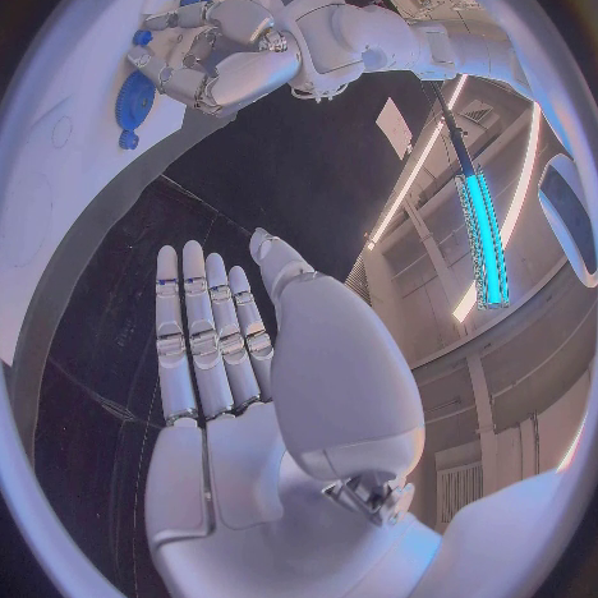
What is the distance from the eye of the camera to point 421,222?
2114 millimetres

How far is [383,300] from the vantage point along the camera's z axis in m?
2.11

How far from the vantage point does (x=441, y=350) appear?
1.50 meters

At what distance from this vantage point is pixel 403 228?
98.62 inches

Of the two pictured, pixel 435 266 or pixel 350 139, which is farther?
pixel 435 266

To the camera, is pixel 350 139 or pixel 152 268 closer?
pixel 152 268

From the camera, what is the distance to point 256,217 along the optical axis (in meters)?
0.89

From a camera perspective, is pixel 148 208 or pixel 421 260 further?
pixel 421 260

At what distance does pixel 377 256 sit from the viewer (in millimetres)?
2519

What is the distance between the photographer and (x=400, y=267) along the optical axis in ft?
8.32

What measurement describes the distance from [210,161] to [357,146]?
844mm

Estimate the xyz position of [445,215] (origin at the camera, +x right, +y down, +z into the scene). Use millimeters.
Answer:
(2308, -1046, 2017)

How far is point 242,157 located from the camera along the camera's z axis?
0.74 metres

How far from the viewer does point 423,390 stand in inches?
63.34

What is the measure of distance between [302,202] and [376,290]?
59.22 inches

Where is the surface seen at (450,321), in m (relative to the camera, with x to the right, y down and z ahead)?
(2.098, 0.252, 1.844)

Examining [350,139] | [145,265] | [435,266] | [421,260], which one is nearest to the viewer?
[145,265]

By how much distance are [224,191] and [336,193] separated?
649 millimetres

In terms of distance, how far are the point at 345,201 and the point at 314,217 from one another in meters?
0.23

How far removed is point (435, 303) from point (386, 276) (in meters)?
0.83

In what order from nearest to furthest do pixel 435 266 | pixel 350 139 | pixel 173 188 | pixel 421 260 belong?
pixel 173 188
pixel 350 139
pixel 435 266
pixel 421 260

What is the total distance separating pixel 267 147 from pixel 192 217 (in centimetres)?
48.3

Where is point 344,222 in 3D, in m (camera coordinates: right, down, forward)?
(0.297, -0.396, 1.060)
